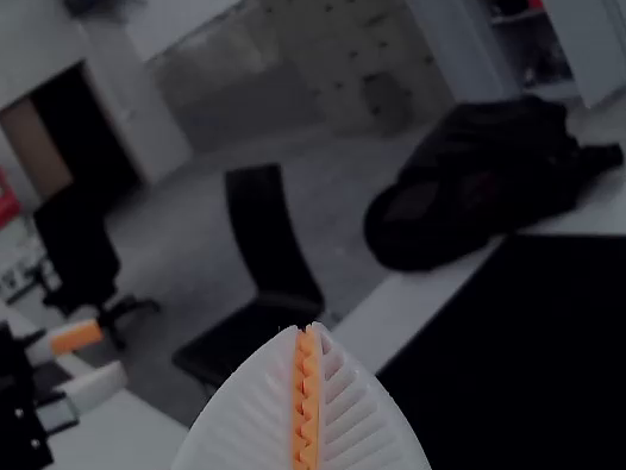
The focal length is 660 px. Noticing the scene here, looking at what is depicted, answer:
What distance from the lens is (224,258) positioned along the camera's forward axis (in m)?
4.784

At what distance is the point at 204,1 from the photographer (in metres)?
6.694

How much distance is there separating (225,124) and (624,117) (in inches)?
209.02

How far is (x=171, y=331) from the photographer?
13.331 feet

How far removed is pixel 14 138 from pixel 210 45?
2.783m

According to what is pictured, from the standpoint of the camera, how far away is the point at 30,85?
7.354m

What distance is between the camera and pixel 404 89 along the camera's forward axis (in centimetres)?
496.0

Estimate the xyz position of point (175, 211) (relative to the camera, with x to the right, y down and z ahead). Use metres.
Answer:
(-1.488, -0.258, 7.049)

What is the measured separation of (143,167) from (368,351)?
7868mm

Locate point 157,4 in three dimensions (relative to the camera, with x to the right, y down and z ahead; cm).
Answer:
(-186.7, -280.2, 736.3)

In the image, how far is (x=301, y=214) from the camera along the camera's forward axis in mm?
4917

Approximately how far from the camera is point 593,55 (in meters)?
3.380

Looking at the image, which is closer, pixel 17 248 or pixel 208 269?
pixel 208 269

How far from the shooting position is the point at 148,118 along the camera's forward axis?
837.9cm

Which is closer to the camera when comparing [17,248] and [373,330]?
[373,330]

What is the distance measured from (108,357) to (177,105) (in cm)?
491.2

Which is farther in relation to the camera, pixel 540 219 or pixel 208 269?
pixel 208 269

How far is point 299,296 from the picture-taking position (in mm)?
2036

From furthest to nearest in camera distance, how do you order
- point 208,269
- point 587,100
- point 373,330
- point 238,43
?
point 238,43
point 208,269
point 587,100
point 373,330

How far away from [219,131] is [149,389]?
5007 millimetres

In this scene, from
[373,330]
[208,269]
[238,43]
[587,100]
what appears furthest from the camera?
[238,43]

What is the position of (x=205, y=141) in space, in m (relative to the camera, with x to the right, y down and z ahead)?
(-1.384, -1.212, 8.367)

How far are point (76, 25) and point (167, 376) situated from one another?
5.740 meters
